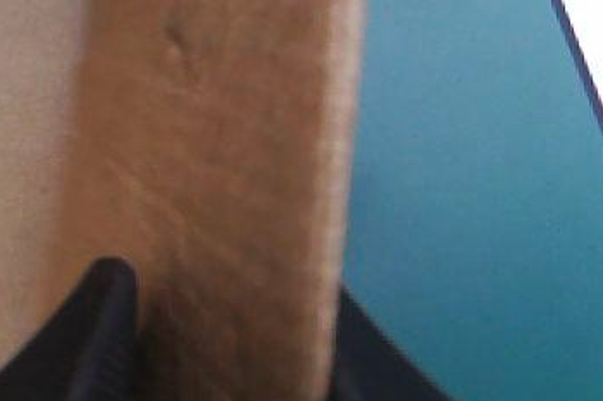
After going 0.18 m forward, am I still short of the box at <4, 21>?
no
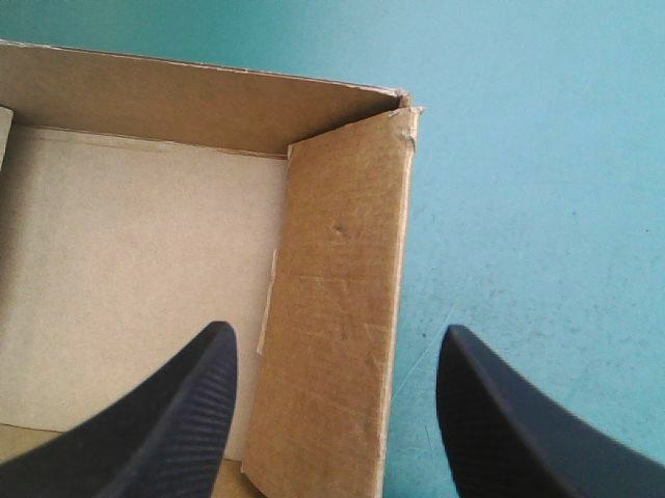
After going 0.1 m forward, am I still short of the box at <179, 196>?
yes
